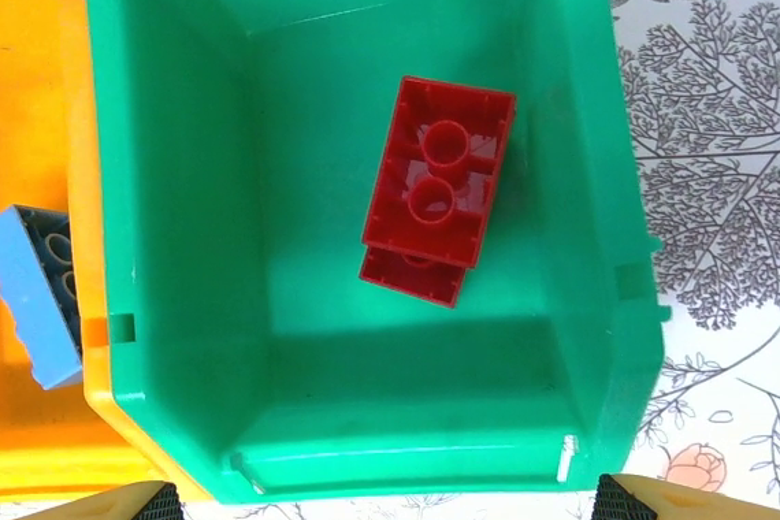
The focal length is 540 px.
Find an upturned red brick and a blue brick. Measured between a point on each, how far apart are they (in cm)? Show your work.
Upturned red brick: pixel (434, 177), depth ≈ 14.2 cm
Blue brick: pixel (28, 293), depth ≈ 18.4 cm
Difference across the image ≈ 14.0 cm
Depth difference = 18.4 − 14.2 = 4.2 cm
Straight-line distance = √(difference across the image² + depth difference²) = √(14.0² + 4.2²) = 14.6 cm
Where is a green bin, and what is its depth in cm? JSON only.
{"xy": [186, 245], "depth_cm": 14.5}
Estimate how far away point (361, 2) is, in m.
0.192
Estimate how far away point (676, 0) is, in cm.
17.8
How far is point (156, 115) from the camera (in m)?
0.137
